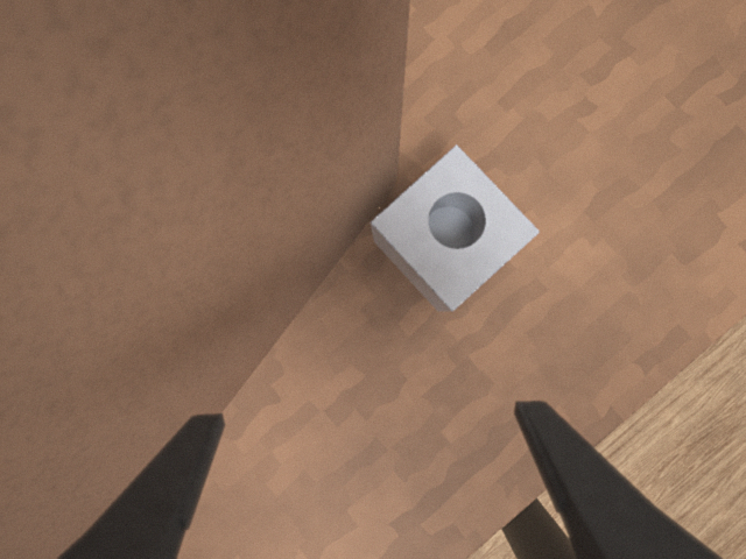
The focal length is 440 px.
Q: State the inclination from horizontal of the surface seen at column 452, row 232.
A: 0°.
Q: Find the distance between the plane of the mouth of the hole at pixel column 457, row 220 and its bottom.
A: 33 mm.
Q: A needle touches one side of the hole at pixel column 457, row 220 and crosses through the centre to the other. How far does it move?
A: 30 mm.
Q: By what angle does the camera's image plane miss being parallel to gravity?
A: 86°.
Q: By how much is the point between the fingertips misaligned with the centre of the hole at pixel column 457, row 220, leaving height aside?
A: 83 mm.
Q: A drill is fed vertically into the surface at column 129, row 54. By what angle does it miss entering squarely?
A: 90°.
